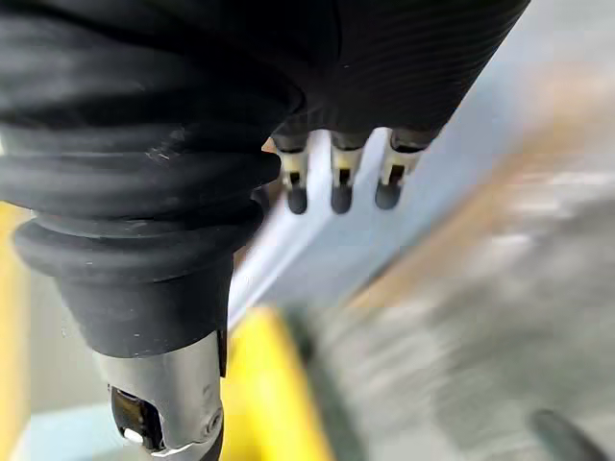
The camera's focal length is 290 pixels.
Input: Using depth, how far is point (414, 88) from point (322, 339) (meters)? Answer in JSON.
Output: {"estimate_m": 0.814}
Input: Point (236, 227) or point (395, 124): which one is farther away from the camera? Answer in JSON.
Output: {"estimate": "point (395, 124)"}
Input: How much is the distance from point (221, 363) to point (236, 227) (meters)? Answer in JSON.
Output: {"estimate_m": 0.055}
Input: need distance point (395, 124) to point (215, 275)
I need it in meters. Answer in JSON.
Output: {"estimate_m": 0.079}
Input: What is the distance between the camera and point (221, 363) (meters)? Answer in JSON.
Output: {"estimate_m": 0.098}
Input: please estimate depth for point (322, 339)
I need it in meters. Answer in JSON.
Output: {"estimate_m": 0.829}
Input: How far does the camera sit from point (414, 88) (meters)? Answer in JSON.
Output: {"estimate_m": 0.083}
